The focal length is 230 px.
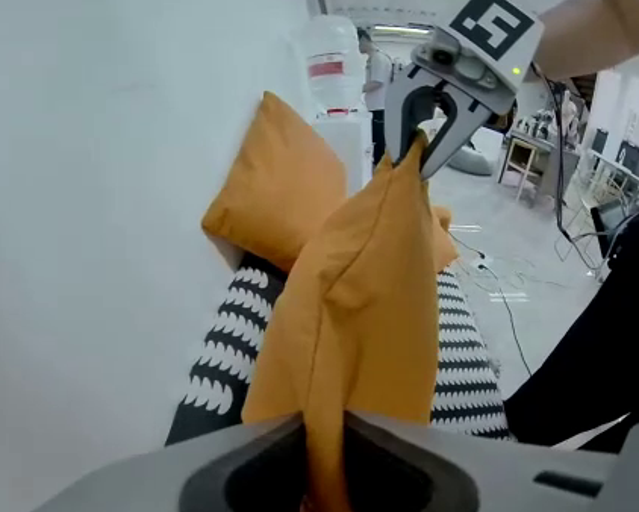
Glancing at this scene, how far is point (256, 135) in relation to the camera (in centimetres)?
54.4

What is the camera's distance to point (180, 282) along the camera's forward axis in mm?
331

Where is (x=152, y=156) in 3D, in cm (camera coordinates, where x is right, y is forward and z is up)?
(-23.6, 28.2, 15.2)

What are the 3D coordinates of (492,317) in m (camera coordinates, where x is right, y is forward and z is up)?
(0.984, 1.065, -0.309)

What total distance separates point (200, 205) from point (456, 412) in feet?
2.388

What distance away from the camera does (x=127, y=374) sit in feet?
0.664

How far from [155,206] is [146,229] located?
0.038 metres

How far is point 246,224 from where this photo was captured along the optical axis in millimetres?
442

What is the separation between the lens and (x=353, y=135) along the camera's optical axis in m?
1.130

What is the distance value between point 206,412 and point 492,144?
4770 mm

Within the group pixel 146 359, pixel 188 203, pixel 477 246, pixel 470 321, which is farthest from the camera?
pixel 477 246

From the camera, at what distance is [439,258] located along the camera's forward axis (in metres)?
0.761

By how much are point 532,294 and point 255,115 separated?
1790mm

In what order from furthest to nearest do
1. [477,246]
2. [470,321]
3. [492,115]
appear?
1. [477,246]
2. [470,321]
3. [492,115]

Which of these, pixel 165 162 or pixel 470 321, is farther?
pixel 470 321

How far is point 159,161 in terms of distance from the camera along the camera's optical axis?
0.298 metres

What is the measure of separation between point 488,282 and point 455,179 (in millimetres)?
2172

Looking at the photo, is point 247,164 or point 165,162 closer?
point 165,162

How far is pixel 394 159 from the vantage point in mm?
234

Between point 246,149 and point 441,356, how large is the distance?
737 millimetres

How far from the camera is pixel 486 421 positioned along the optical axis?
0.386 metres

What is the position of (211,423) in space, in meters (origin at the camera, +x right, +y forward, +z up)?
(-0.164, 0.260, -0.241)

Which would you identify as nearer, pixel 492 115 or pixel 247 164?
pixel 492 115
